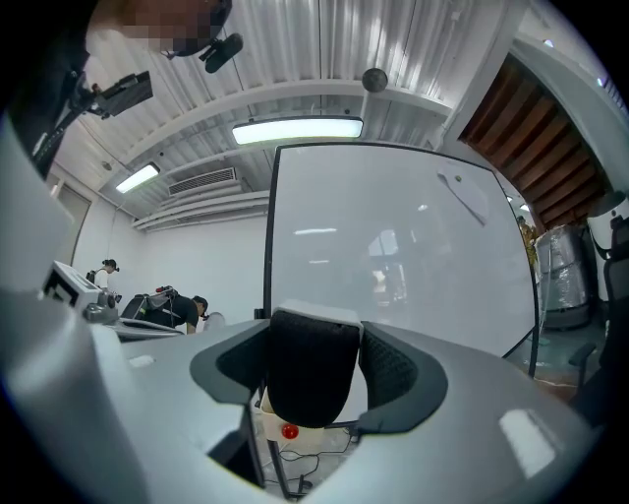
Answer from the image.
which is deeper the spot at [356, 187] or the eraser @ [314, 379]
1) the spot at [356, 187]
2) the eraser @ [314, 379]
1
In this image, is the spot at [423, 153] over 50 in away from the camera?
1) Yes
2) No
2
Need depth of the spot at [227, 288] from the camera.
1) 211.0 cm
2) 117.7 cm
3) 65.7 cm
1
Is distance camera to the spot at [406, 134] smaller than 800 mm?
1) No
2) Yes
1
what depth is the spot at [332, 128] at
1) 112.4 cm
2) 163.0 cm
1
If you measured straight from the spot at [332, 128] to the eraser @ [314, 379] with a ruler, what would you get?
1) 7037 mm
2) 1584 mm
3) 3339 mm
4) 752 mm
2
